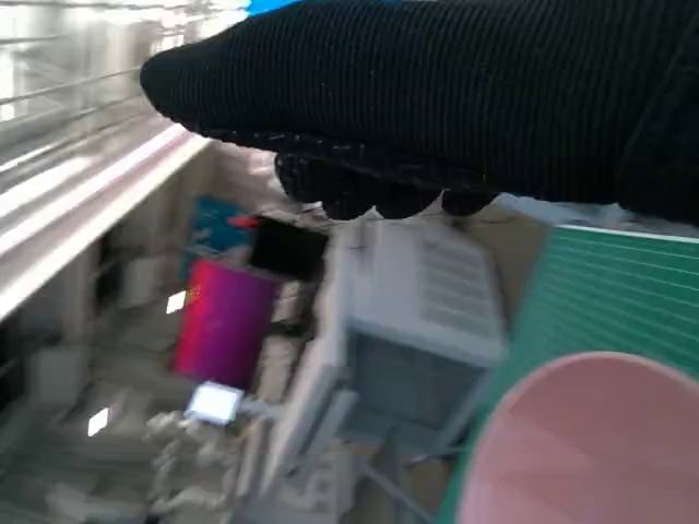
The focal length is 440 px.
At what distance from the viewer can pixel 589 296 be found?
0.411 metres

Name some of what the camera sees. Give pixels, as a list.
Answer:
- glove (459, 97)

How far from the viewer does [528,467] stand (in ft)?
0.772

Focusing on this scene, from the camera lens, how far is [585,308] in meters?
0.409
